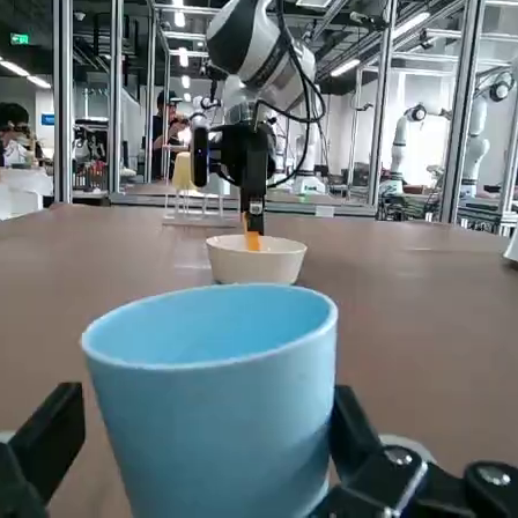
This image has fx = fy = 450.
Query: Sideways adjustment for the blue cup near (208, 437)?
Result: Right by 0.4 cm
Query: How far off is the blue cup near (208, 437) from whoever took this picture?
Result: 10.5 cm
